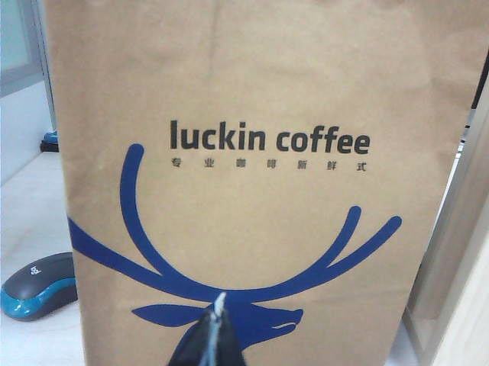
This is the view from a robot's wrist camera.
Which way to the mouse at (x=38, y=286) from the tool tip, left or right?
left
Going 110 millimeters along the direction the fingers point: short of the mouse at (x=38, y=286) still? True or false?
true
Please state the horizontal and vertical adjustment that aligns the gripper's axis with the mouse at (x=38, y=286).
190 millimeters to the left / 161 millimeters down
